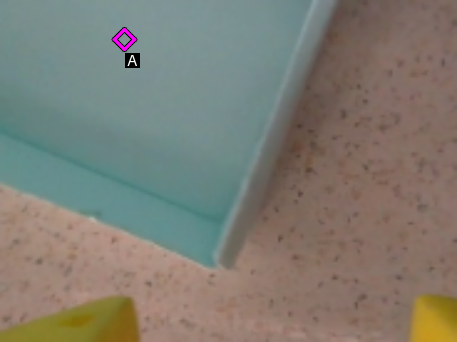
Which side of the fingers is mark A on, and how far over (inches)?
Probably 2.2 inches left.
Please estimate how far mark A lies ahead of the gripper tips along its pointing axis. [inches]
4.3 inches forward.
